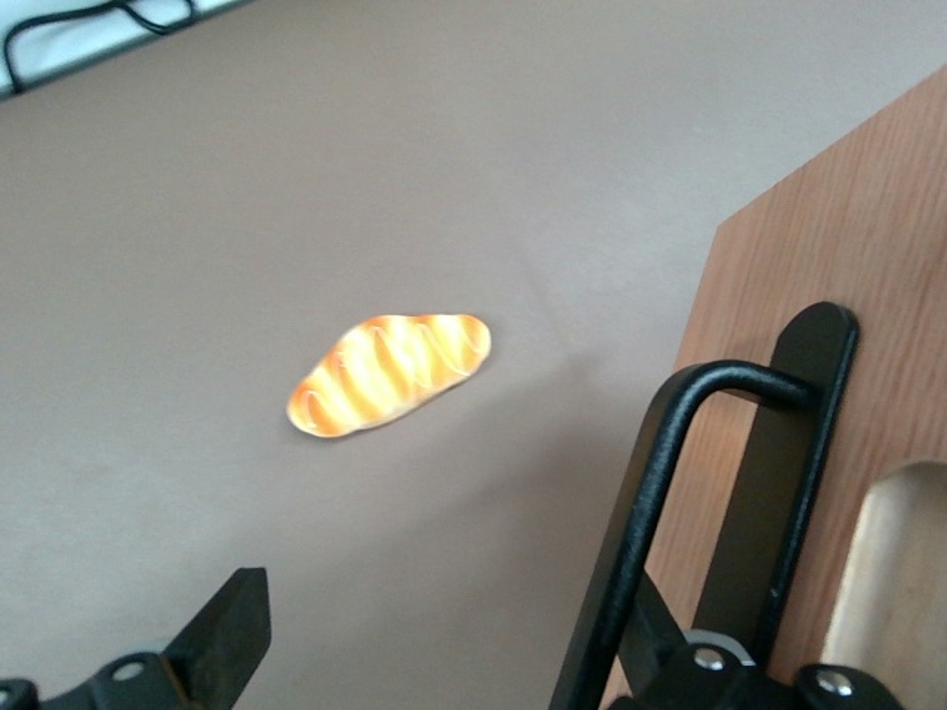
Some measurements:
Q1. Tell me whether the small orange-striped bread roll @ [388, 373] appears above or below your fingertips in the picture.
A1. above

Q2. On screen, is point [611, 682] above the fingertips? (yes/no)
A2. no

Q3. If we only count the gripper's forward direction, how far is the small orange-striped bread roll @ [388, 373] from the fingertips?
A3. 19.6 cm

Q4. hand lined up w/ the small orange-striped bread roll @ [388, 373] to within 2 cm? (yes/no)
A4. no

